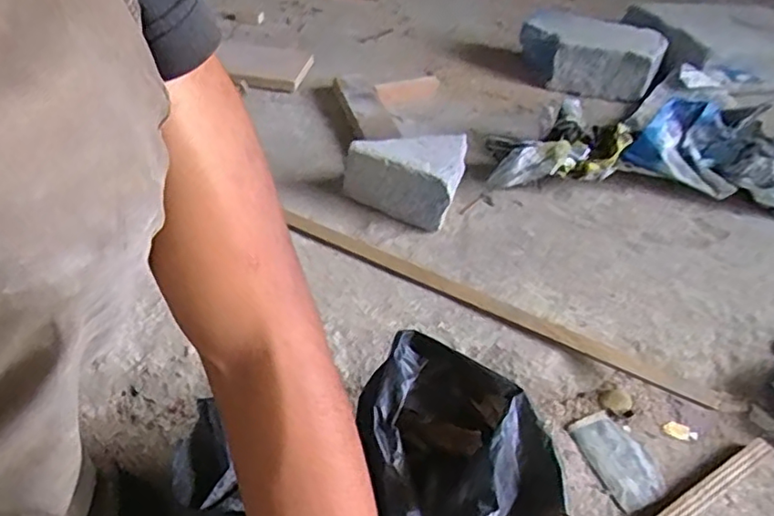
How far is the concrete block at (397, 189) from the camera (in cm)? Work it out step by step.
Edges: (342, 174), (463, 174)
True size ≈ 14.2 cm
Size in the image = 463 - 342 = 121 px
Focal length ≈ 600 px
Depth = focal length * true size / size in the image = 600 * 14.2 / 121 = 70.4 cm
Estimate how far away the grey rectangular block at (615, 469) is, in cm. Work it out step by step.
Edges: (585, 416), (649, 504)
True size ≈ 9.5 cm
Size in the image = sqrt((649 - 585)^2 + (504 - 416)^2) = 109 px
Depth = focal length * true size / size in the image = 600 * 9.5 / 109 = 52.3 cm
